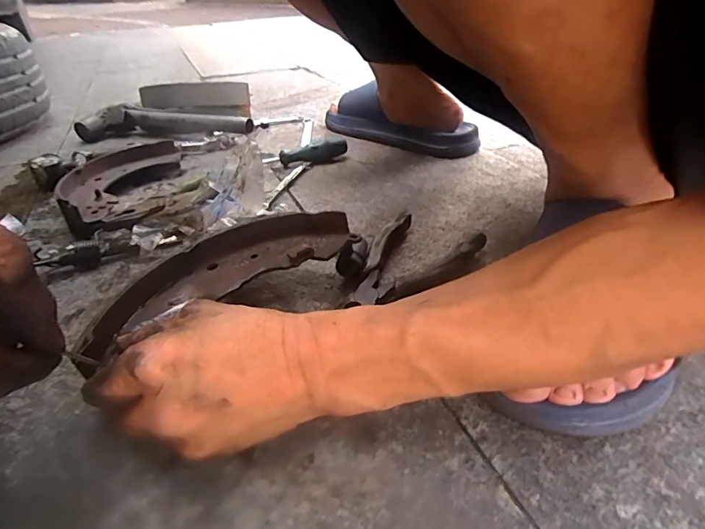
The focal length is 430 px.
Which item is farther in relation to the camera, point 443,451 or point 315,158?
point 315,158

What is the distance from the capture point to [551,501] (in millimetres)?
215

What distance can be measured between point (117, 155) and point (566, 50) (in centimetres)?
56.2

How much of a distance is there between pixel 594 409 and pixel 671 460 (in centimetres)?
4.9

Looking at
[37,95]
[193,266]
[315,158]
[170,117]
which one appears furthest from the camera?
[37,95]

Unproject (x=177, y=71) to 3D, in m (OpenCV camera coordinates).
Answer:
(-0.547, -0.606, 1.332)

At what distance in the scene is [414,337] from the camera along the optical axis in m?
0.212

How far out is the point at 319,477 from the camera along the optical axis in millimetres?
229

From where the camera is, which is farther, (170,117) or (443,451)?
(170,117)

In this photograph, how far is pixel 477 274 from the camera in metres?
0.235

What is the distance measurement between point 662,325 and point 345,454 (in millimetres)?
170

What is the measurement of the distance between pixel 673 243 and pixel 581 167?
106 mm

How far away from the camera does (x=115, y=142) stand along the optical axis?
28.67 inches

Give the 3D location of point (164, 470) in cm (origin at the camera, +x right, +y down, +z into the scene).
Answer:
(-10.5, 11.5, 23.6)

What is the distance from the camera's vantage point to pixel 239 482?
0.227 metres

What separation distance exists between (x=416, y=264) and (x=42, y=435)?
11.89 inches

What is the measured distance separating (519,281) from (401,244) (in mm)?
214

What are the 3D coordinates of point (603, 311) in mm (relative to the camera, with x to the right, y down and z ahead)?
(114, 21, 194)

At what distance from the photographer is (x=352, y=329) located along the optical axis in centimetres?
22.3

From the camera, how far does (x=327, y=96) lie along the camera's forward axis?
98.6 centimetres

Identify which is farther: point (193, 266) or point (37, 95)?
point (37, 95)

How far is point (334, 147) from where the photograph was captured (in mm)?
622

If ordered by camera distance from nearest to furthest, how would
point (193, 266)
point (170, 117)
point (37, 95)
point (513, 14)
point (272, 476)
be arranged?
1. point (513, 14)
2. point (272, 476)
3. point (193, 266)
4. point (170, 117)
5. point (37, 95)
